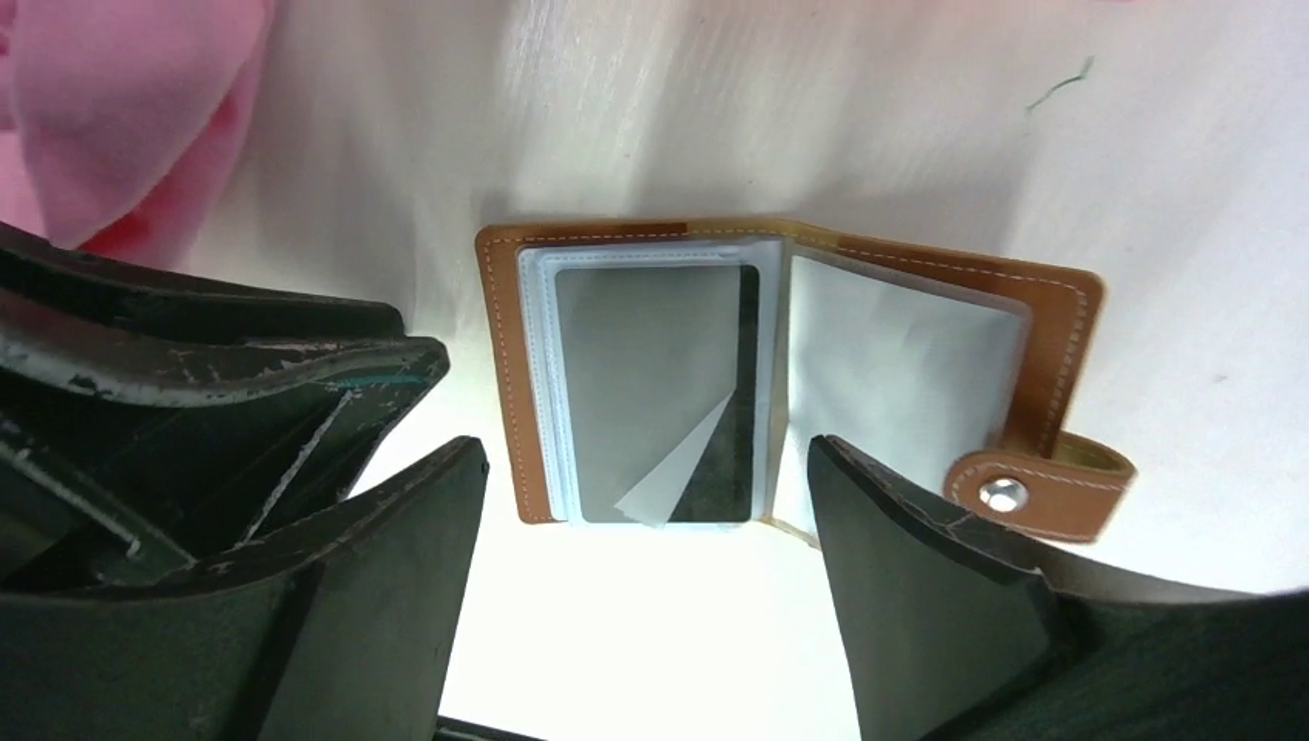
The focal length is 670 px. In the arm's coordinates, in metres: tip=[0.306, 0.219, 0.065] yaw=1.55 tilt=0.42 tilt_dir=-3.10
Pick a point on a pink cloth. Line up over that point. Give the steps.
Pink cloth: pixel (128, 73)
Going straight down, the gripper lands at: (650, 366)
Gap right in the picture ≈ -0.096 m
Gap up in the picture ≈ 0.077 m
Picture right, in the arm's axes = (cos(yaw), sin(yaw)) = (cos(1.55), sin(1.55)) = (0.021, 1.000)
Picture up, in the arm's axes = (-sin(yaw), cos(yaw)) = (-1.000, 0.021)
Move = gap right · picture right + gap up · picture up = -0.096 · (0.021, 1.000) + 0.077 · (-1.000, 0.021) = (-0.079, -0.094) m
Target = tip + move = (0.306, 0.219) + (-0.079, -0.094) = (0.227, 0.125) m
Length of the move = √((-0.079)² + (-0.094)²) = 0.123 m
Lined up before moving (within 0.02 m)? 0.123 ≥ 0.02, so no
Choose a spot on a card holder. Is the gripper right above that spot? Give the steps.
Card holder: pixel (706, 340)
Going straight down, the gripper lands at: (650, 366)
Gap right in the picture ≈ 0.015 m
Gap up in the picture ≈ 0.008 m
Picture right, in the arm's axes = (cos(yaw), sin(yaw)) = (cos(1.55), sin(1.55)) = (0.021, 1.000)
Picture up, in the arm's axes = (-sin(yaw), cos(yaw)) = (-1.000, 0.021)
Move = gap right · picture right + gap up · picture up = 0.015 · (0.021, 1.000) + 0.008 · (-1.000, 0.021) = (-0.008, 0.015) m
Target = tip + move = (0.306, 0.219) + (-0.008, 0.015) = (0.298, 0.234) m
Length of the move = √((-0.008)² + 0.015²) = 0.017 m
Lined up (within 0.02 m)? 0.017 < 0.02, so yes
